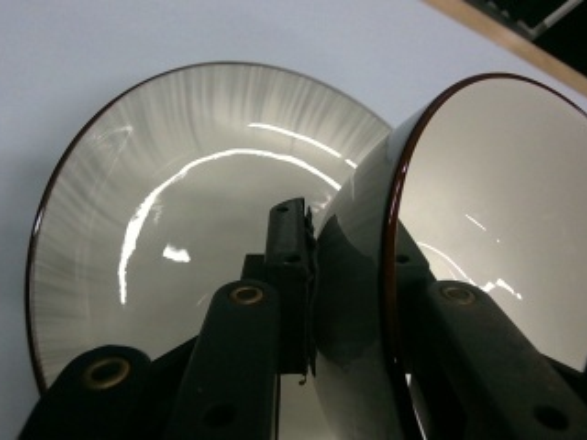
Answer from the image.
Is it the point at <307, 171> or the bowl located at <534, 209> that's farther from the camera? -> The point at <307, 171>
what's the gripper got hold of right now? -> it's gripping the side of a bowl with a dark brown rim.
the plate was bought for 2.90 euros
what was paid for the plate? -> 2.90 euros
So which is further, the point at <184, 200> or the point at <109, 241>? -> The point at <184, 200>
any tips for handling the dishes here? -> grip gently, they could chip or break
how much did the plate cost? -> i can't tell the price from the photo.
